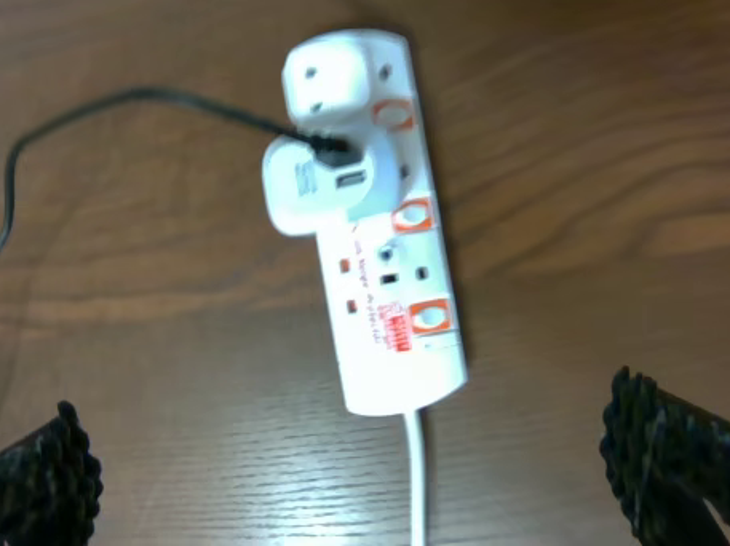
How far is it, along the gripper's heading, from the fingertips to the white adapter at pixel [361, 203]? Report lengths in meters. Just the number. 0.162
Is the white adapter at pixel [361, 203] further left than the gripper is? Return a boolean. false
